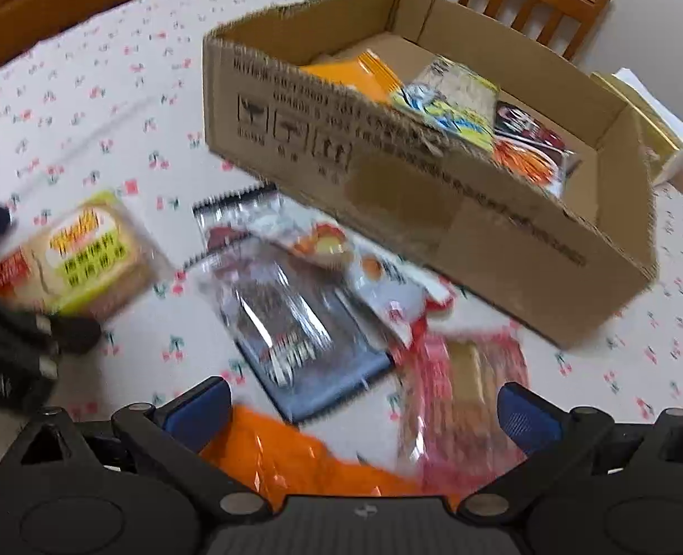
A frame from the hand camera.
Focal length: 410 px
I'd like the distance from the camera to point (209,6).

~37.3 cm

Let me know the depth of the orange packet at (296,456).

~14.2 cm

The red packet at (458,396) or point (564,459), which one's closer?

Point (564,459)

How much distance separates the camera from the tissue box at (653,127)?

~31.8 cm

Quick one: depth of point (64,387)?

~15.3 cm

